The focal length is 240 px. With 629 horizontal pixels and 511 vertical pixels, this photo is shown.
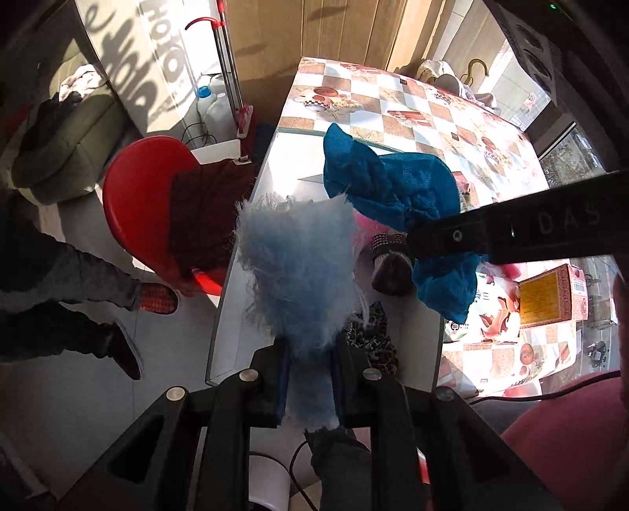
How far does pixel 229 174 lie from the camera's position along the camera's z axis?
602mm

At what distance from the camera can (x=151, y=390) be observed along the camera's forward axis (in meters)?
0.71

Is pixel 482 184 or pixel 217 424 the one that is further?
pixel 482 184

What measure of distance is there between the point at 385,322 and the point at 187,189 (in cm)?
55.6

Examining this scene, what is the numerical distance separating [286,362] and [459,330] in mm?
238

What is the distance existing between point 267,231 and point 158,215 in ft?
1.84

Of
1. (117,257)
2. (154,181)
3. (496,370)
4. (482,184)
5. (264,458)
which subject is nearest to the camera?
(496,370)

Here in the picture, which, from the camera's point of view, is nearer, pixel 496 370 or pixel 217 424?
pixel 217 424

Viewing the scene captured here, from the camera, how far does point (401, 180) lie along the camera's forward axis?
0.11 m

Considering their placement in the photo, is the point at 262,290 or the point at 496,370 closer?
the point at 262,290

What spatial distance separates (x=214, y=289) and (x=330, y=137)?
52.2 cm

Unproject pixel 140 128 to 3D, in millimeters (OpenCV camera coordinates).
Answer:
(-786, -650, 781)

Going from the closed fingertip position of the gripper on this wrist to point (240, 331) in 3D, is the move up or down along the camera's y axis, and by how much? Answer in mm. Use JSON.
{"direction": "down", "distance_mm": 41}

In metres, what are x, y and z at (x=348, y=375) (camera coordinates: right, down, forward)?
(0.014, 0.038, 0.080)

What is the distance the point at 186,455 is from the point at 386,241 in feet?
0.91

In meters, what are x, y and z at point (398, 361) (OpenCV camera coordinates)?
(0.113, 0.117, 0.271)

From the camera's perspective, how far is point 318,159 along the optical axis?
0.30m

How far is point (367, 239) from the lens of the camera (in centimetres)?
30.2

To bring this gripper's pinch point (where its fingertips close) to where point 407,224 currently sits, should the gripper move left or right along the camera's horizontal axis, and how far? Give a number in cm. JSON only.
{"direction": "right", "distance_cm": 5.3}

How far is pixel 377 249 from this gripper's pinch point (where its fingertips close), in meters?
0.18

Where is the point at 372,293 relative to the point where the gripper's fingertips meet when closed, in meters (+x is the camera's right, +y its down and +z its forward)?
(0.081, -0.003, 0.167)

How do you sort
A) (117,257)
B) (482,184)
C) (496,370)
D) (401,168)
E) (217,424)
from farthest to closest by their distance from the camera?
(117,257) → (482,184) → (496,370) → (401,168) → (217,424)

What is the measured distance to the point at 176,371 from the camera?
2.445 feet

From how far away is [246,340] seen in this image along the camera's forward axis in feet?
0.89

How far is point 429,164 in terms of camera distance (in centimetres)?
11.8

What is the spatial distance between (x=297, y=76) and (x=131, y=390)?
1.21 m

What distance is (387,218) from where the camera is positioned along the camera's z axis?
0.385ft
